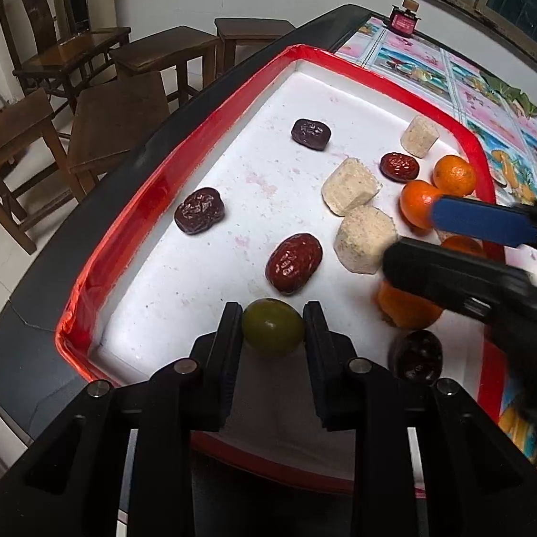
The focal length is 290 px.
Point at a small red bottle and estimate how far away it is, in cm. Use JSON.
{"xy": [406, 21], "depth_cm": 44.8}
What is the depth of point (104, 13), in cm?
112.6
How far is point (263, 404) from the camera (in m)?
0.11
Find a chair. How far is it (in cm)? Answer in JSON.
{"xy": [63, 47], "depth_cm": 87.3}
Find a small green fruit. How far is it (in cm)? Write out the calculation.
Position in the image: (273, 326)
Opposite edges: (273, 298), (273, 356)
Span in pixels = 356 - 298 = 58 px
True span ~ 2.3 cm
Distance from the camera = focal length * true span / span in pixels = 290 * 2.3 / 58 = 11.5 cm
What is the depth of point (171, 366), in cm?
7.6
